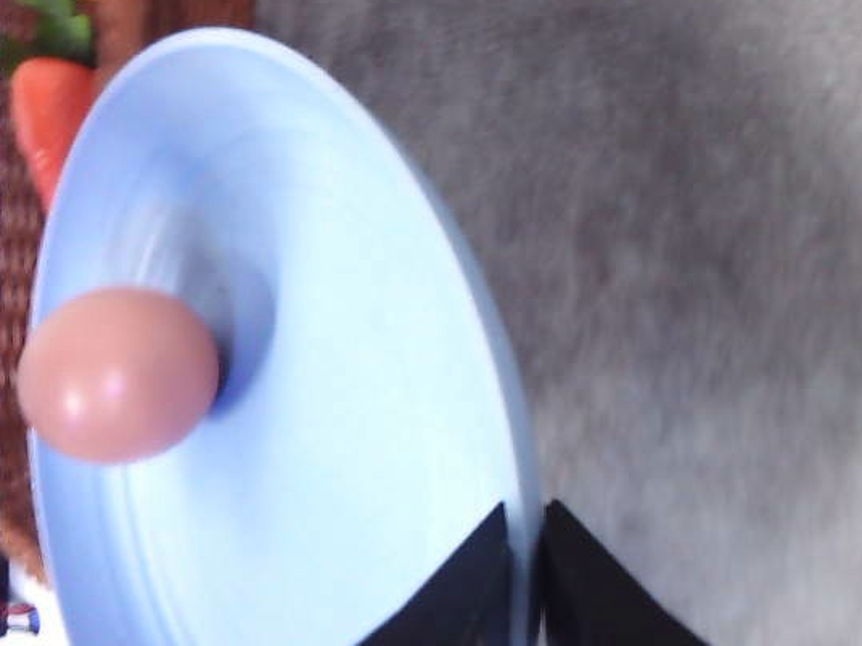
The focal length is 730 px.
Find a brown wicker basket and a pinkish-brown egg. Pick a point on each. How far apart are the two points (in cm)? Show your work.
Brown wicker basket: at (153, 0), depth ≈ 22.7 cm
Pinkish-brown egg: at (118, 375), depth ≈ 17.0 cm
Gap in the image plane ≈ 11.6 cm
Depth gap = 22.7 - 17.0 = 5.7 cm
Distance = √(gap in the image plane² + depth gap²) = √(11.6² + 5.7²) = 12.9 cm
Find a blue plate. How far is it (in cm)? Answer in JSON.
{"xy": [221, 566], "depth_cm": 20.2}
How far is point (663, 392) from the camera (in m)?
0.181
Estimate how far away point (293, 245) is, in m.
0.171
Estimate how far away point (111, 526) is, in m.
0.224
